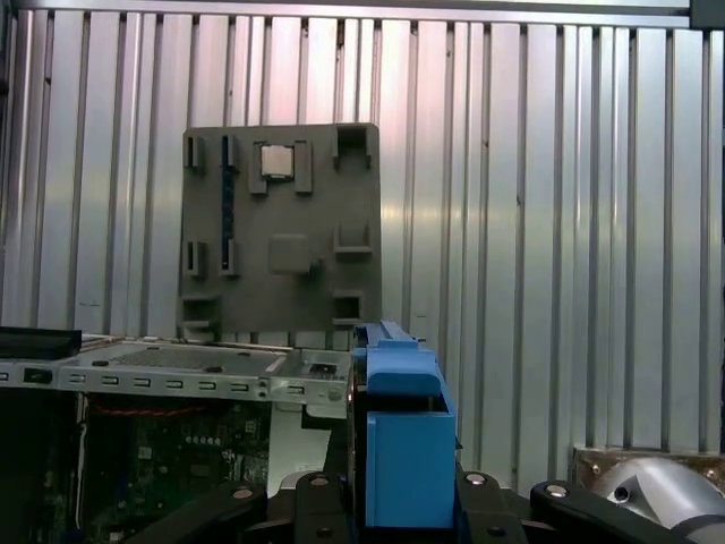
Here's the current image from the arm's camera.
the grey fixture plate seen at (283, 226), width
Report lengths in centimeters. 20.9 centimeters, roughly.
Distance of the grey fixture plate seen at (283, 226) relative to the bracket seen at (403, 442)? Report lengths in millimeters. I'd say 386 millimeters.
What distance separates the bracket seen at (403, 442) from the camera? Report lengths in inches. It's roughly 4.3 inches from the lens.
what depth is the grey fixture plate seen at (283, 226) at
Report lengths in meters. Estimated at 0.472 meters.
